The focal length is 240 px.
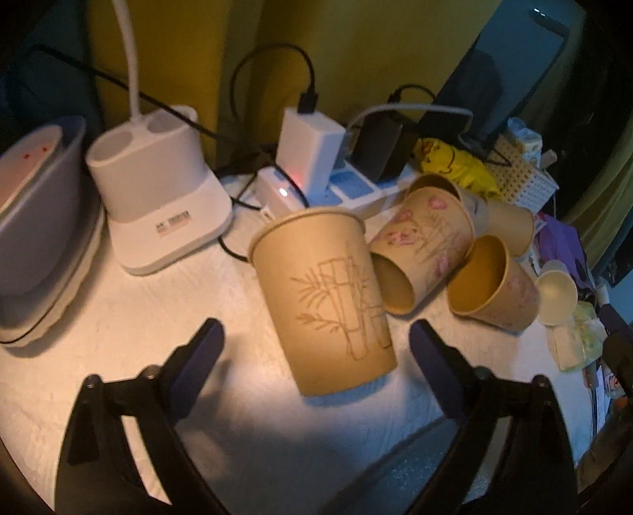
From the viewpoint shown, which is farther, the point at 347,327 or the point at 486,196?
the point at 486,196

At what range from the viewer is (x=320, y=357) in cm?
9.7

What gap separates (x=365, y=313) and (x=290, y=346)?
1.48 inches

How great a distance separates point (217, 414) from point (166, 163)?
0.537ft

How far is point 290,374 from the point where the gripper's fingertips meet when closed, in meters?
0.037

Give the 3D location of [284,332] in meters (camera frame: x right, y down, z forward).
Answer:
(-0.014, 0.036, 0.110)

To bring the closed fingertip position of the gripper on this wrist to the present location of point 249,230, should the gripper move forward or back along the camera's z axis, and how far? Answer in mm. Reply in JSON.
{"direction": "forward", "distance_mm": 53}

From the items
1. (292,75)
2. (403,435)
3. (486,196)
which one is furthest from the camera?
(486,196)

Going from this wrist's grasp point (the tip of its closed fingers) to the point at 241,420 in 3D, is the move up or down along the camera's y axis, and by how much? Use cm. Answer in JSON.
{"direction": "down", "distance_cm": 5.6}

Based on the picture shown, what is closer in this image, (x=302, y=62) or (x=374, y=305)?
(x=374, y=305)

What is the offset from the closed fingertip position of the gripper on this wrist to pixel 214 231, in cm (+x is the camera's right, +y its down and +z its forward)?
(-7.2, -5.3, 3.3)

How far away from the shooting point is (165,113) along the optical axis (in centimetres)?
12.8

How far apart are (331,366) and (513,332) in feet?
0.738

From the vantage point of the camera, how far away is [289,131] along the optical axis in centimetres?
15.9

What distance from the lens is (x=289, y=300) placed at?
0.107 m

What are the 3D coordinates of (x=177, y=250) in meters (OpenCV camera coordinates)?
(-0.095, -0.004, 0.148)

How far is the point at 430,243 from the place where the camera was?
142 millimetres

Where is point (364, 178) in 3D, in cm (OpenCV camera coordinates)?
(4.7, -7.5, 22.0)

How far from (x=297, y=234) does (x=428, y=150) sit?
0.221 metres

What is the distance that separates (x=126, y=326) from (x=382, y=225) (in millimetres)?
224

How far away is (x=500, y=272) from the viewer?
16.2cm

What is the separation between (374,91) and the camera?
178mm

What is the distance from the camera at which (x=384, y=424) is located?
12.1 cm

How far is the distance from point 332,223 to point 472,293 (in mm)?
154

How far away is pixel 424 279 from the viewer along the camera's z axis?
13.5 cm

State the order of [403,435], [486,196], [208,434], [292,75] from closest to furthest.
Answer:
[208,434] < [403,435] < [292,75] < [486,196]
